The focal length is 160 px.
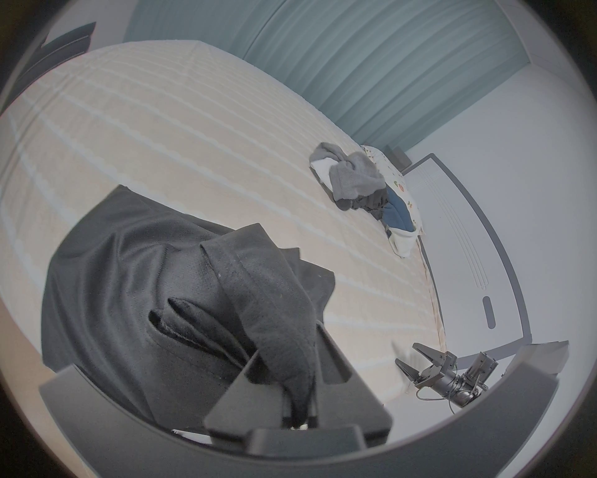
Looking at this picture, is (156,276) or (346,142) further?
(346,142)

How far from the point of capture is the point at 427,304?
57.3 cm

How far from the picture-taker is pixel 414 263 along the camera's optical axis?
0.645 m

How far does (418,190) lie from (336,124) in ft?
2.977

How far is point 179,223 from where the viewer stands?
0.138 m

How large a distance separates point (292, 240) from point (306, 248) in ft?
0.096

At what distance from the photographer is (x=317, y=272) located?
0.768 feet

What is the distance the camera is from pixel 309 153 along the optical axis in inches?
17.92

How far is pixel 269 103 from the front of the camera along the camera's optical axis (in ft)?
1.584

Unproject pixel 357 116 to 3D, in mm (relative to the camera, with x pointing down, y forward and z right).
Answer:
(-1086, 1168, 536)

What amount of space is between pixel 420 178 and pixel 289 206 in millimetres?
1304

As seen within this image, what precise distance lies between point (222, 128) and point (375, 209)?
52.2 cm

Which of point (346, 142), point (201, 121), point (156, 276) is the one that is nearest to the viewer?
point (156, 276)

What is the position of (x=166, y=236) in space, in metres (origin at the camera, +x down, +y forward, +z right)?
(-0.003, 0.129, -0.124)

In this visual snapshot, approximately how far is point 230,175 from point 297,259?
0.171m

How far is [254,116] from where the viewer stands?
370mm

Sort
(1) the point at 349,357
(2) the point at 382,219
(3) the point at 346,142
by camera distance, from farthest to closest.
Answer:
(3) the point at 346,142 → (2) the point at 382,219 → (1) the point at 349,357

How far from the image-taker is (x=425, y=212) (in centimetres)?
91.4

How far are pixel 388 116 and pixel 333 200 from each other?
142.8 centimetres

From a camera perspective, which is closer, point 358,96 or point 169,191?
point 169,191

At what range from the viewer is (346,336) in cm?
23.8

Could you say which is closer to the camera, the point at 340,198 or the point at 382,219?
the point at 340,198

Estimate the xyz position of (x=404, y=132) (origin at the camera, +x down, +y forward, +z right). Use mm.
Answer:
(-1029, 1203, 1046)
